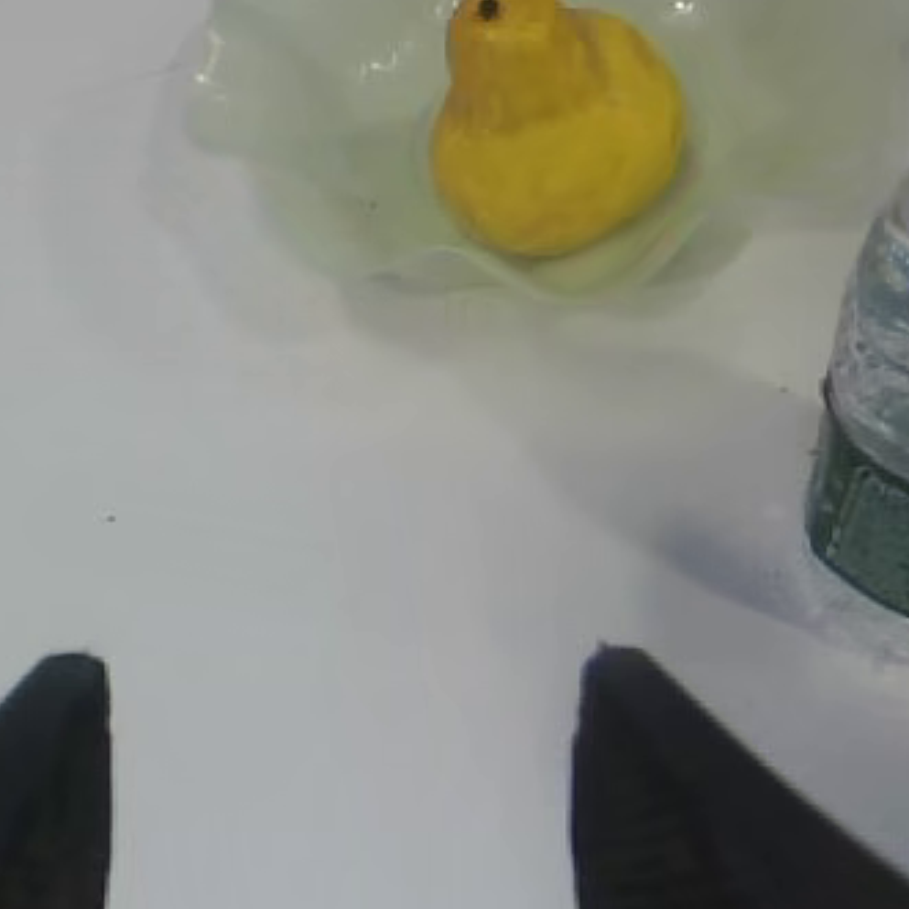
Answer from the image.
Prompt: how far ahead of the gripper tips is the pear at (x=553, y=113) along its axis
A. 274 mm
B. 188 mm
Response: A. 274 mm

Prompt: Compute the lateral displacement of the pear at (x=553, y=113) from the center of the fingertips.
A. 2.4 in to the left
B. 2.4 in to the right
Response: B. 2.4 in to the right

